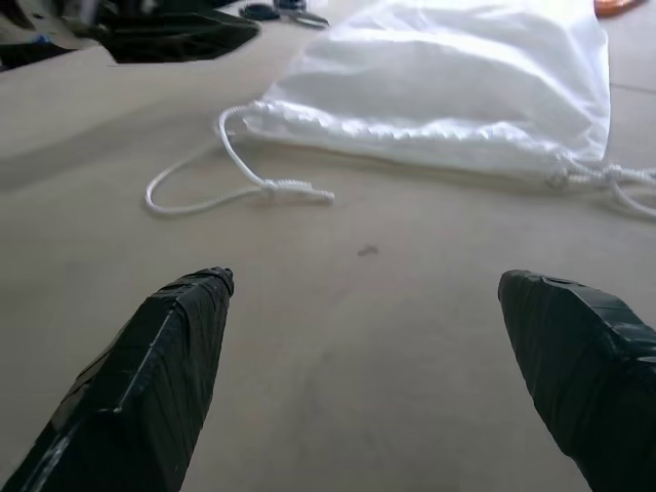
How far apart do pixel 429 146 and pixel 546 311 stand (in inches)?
6.21

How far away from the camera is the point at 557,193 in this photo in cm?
20.0

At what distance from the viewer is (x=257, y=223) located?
0.693 ft

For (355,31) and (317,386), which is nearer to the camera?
(317,386)

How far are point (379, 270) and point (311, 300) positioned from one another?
0.034m

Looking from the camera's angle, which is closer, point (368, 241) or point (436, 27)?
point (368, 241)

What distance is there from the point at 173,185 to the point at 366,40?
160 mm

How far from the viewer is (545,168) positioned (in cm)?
19.9

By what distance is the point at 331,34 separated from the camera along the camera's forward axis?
0.932 ft

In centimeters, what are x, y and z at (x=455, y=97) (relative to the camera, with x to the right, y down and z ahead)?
(8.2, -8.8, 23.4)

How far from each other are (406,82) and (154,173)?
0.559ft

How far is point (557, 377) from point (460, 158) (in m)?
0.162

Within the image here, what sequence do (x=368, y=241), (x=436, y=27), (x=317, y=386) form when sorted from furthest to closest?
(x=436, y=27), (x=368, y=241), (x=317, y=386)

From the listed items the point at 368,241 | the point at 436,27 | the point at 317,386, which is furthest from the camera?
the point at 436,27

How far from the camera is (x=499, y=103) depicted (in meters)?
0.223

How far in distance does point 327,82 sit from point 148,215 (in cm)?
14.3

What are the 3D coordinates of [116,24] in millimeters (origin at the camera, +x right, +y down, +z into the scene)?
(-117, -129, 230)

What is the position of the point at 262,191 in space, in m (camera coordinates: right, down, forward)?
(-0.032, -0.032, 0.234)

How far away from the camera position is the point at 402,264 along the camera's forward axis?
6.91 inches

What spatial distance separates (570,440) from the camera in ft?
0.226

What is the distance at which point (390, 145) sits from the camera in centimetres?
23.1

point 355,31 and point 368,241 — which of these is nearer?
point 368,241

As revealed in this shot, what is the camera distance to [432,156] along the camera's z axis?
222mm
